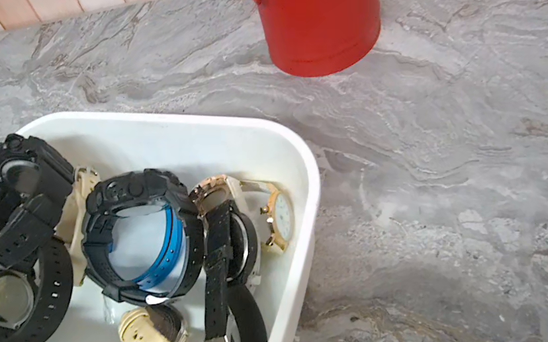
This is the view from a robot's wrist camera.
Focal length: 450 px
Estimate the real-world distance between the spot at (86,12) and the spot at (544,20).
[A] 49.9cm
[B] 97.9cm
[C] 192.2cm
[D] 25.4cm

A

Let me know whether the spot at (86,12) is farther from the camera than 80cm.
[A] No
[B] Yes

A

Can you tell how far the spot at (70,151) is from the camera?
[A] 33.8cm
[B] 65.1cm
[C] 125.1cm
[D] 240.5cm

A

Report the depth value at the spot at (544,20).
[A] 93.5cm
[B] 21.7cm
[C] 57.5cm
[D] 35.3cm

D

